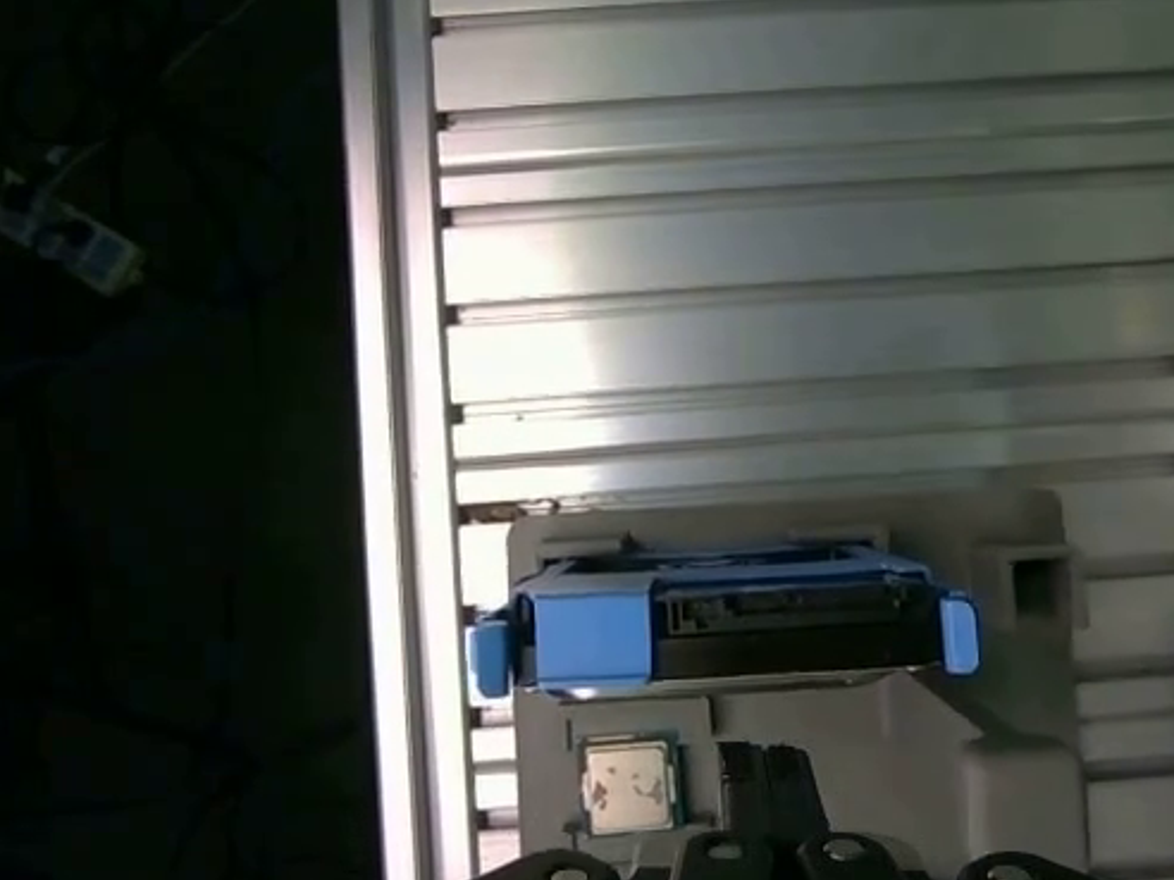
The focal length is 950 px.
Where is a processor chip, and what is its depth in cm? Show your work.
Position in the image: (631, 795)
Edges: (626, 737), (632, 830)
Span in pixels = sqrt((632 - 626)^2 + (830 - 737)^2) = 93 px
Real span: about 3.4 cm
Depth = focal length * real span / span in pixels = 950 * 3.4 / 93 = 34.7 cm
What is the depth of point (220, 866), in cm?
116.5
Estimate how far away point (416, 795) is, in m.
0.36
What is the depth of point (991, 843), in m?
0.23
